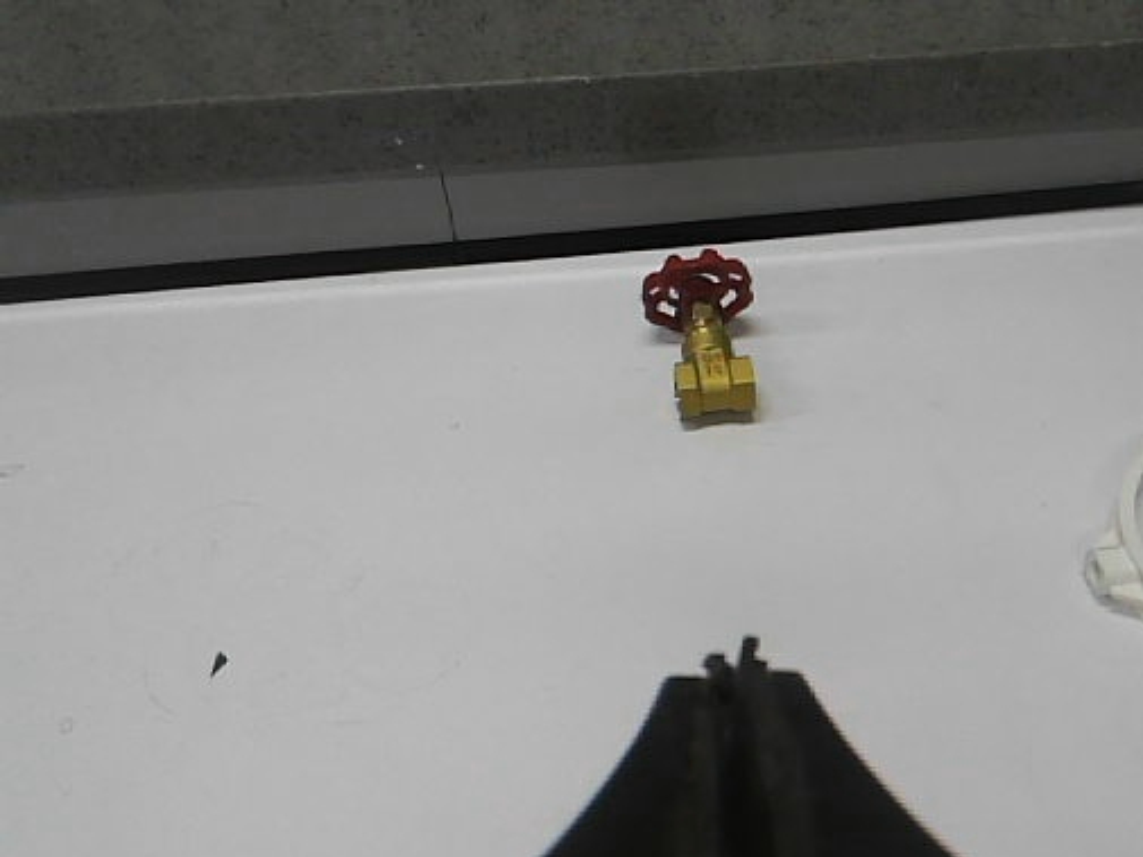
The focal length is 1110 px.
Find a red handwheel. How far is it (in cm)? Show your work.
Position in the image: (716, 281)
Edge pixels: (644, 300), (749, 279)
Size in the image = sqrt((749 - 644)^2 + (300 - 279)^2) = 107 px
True size ≈ 4.9 cm
Depth = focal length * true size / size in the image = 1110 * 4.9 / 107 = 50.8 cm
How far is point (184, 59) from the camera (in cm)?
51.2
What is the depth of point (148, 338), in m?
0.529
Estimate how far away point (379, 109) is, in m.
0.497
